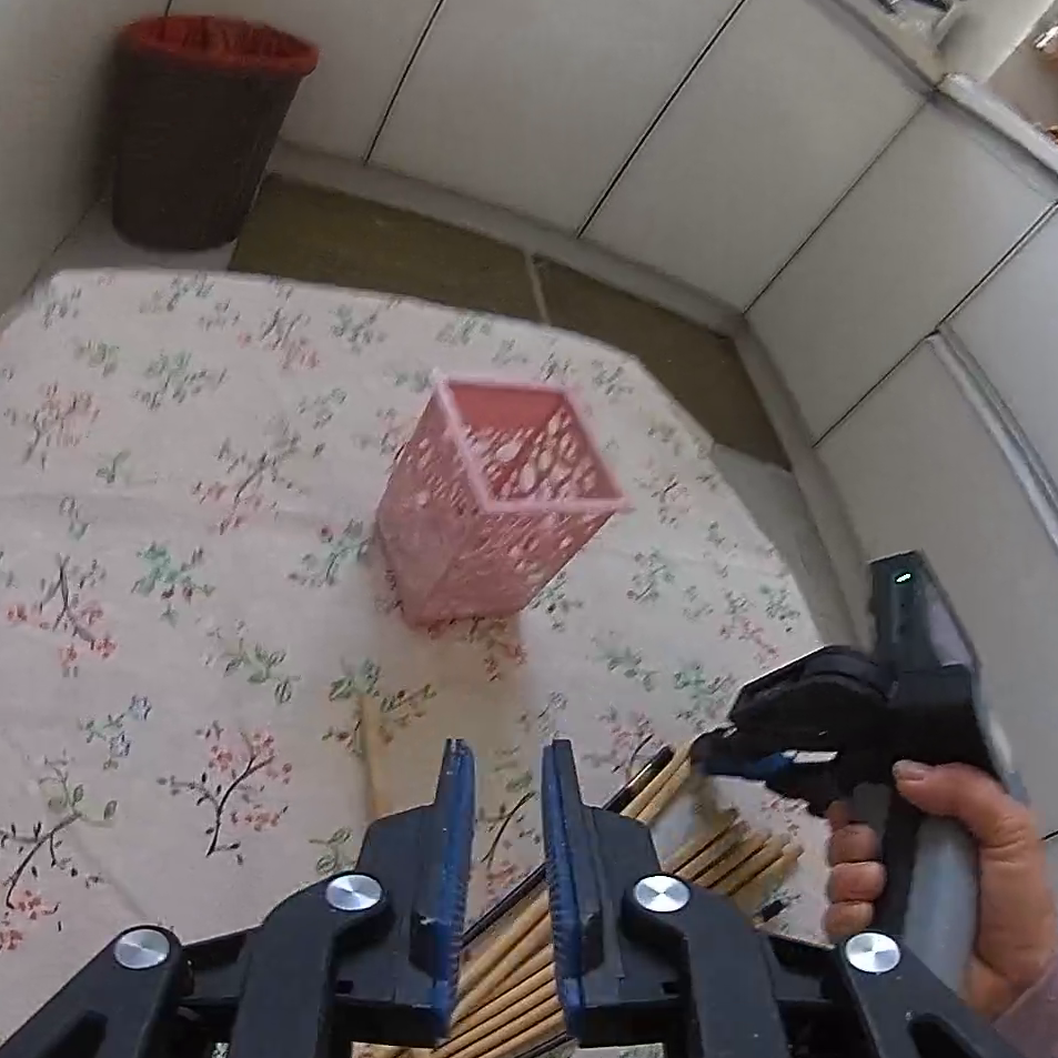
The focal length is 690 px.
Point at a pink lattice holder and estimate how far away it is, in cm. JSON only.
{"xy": [460, 492], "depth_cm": 26.8}
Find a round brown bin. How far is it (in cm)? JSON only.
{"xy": [208, 87], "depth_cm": 55.9}
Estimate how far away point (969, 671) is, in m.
0.205
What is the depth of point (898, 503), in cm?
91.2
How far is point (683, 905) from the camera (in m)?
0.074
